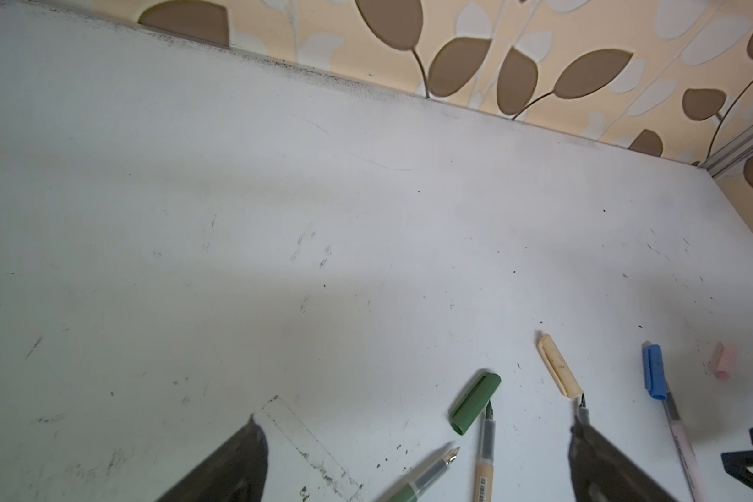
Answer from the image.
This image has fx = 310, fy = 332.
Question: How far must I translate sideways so my jaws align with the blue cap seen at 653,360? Roughly is fine. Reply in plain English.
Answer: Centering the tool tip on the blue cap seen at 653,360 calls for a sideways translation of 10 inches right.

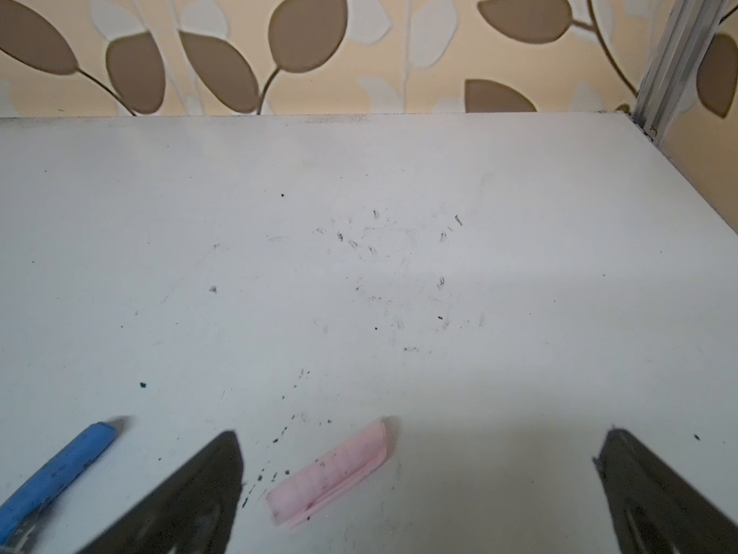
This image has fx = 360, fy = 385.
Question: How far must I translate sideways so my jaws align with the blue pen seen at 77,455? Roughly is fine. Reply in plain English.
Answer: Centering the tool tip on the blue pen seen at 77,455 calls for a sideways translation of 6 inches left.

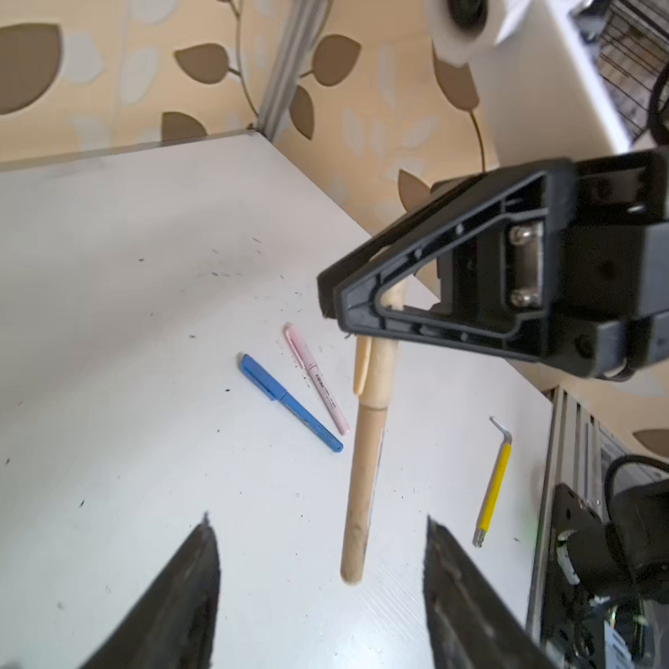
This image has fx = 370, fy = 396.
Question: How far must I translate sideways so my jaws align with the blue pen seen at 273,388? Roughly is fine. Reply in plain English.
Answer: Centering the tool tip on the blue pen seen at 273,388 calls for a sideways translation of 2 inches left.

